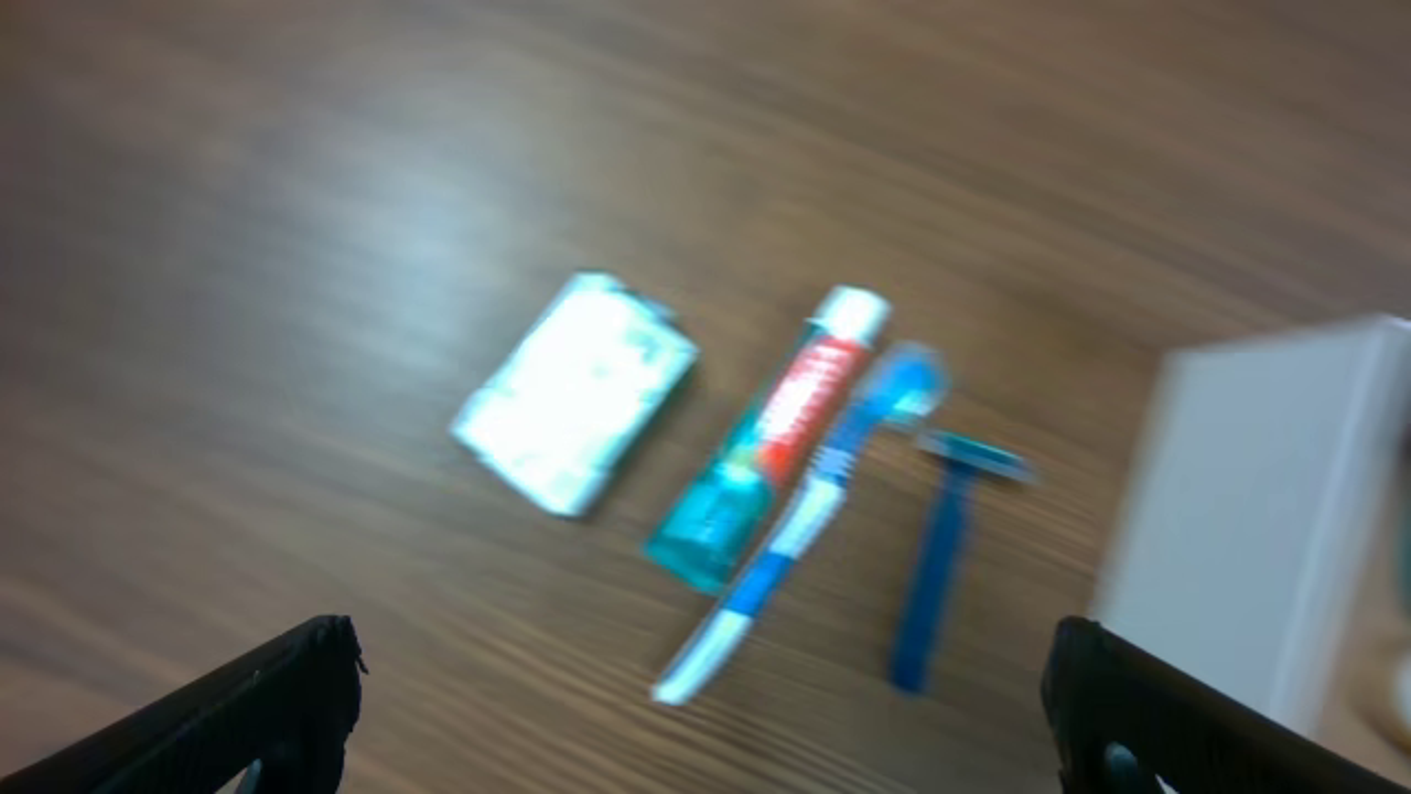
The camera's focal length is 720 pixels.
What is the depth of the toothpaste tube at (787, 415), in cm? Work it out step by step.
Real size: about 14.5 cm
Edges: (679, 574), (871, 294)
Apparent size = sqrt((871 - 679)^2 + (574 - 294)^2) = 340 px
Distance = focal length * real size / apparent size = 720 * 14.5 / 340 = 30.7 cm
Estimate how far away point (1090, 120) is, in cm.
34.3
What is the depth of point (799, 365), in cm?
30.6
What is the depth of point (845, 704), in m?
0.313
